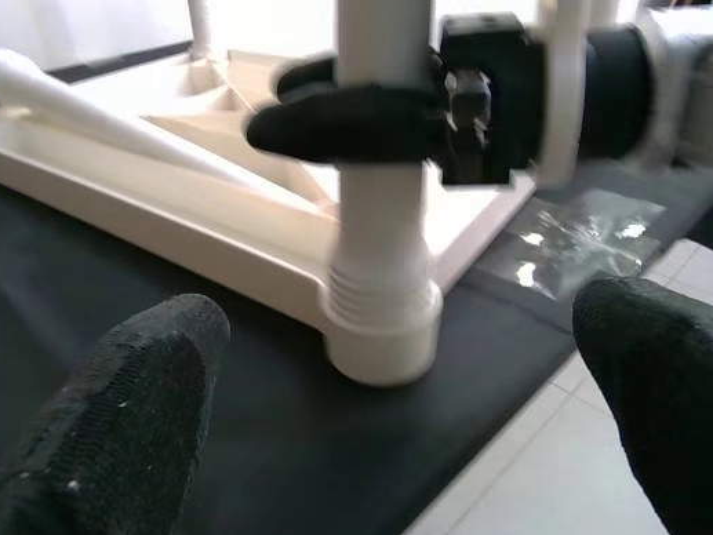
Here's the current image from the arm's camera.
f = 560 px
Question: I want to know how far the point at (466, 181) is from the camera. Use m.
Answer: 0.202

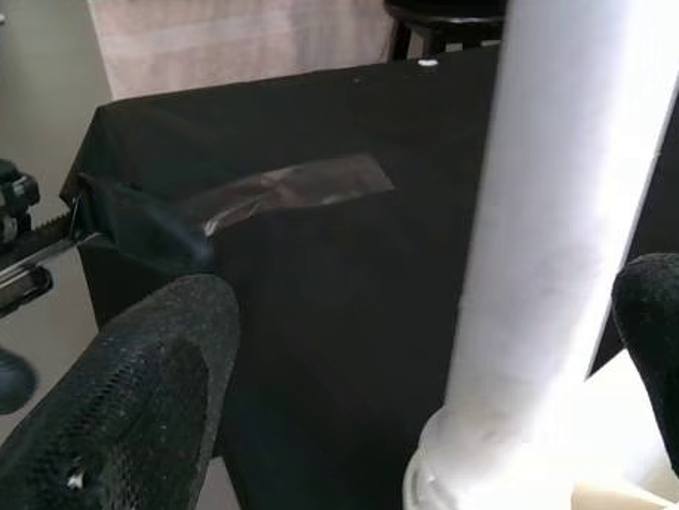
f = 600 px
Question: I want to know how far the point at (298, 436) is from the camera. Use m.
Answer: 0.255

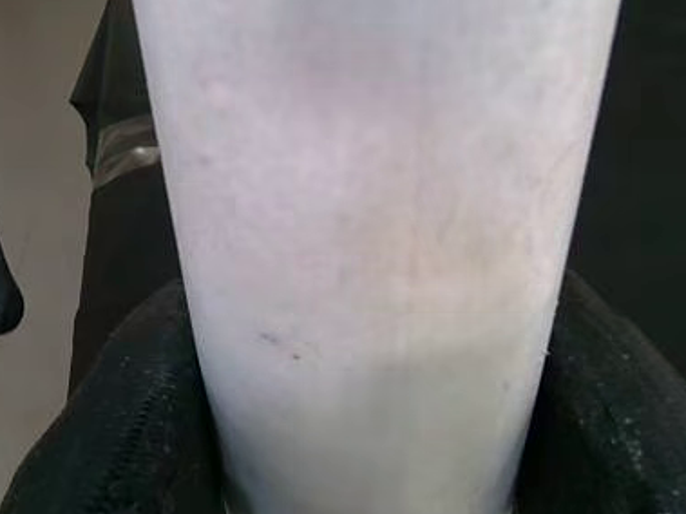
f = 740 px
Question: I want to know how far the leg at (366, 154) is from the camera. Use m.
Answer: 0.052

